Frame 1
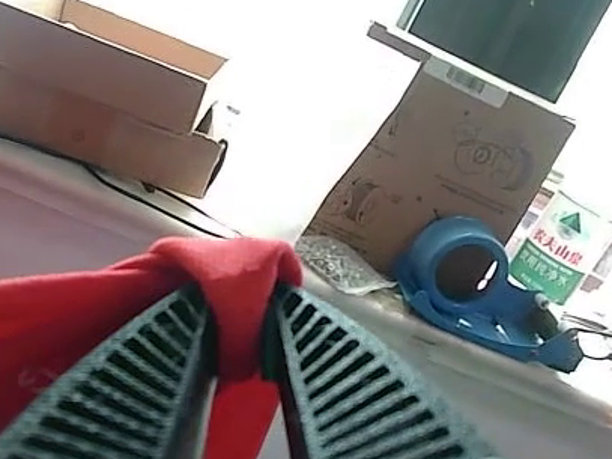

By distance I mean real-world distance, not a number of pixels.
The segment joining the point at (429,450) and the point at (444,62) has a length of twenty-one inches.
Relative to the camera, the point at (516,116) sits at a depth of twenty-four inches.
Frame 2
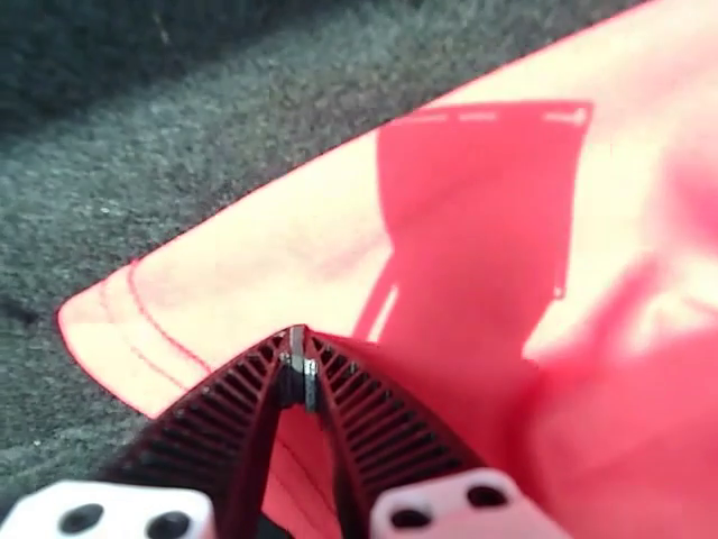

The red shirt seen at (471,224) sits five inches from the camera.
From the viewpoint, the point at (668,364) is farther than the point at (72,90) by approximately one inch.
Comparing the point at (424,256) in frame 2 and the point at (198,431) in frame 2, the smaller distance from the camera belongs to the point at (198,431) in frame 2.
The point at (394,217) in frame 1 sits twenty-four inches from the camera.
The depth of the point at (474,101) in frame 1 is twenty-three inches.
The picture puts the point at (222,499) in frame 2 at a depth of three inches.
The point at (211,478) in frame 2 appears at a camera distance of three inches.
